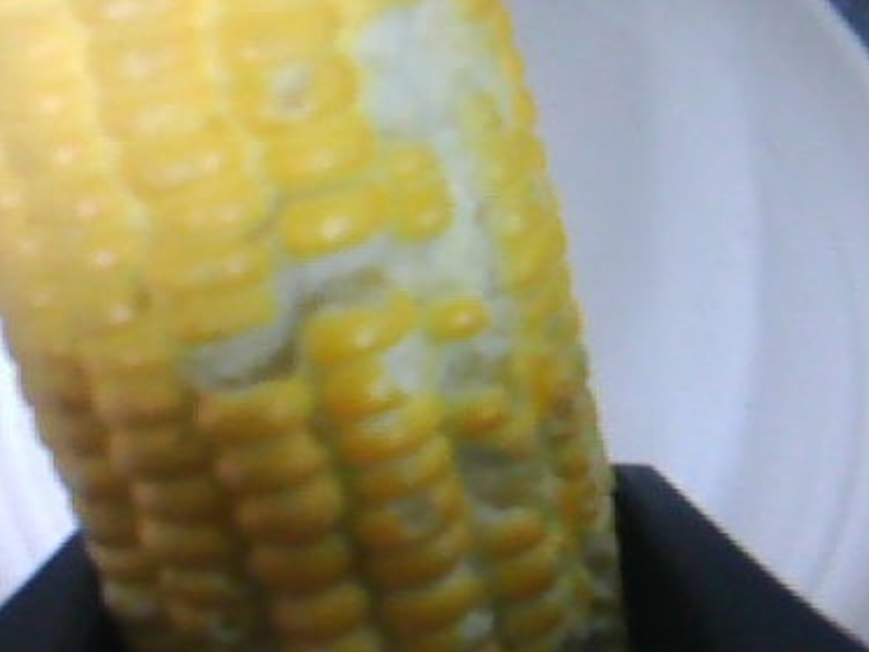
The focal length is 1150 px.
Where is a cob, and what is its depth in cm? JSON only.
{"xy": [208, 17], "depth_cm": 7.3}
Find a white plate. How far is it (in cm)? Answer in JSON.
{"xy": [767, 257], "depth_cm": 18.7}
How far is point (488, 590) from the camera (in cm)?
8.6
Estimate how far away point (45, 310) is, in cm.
7.9
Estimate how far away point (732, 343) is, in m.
0.190
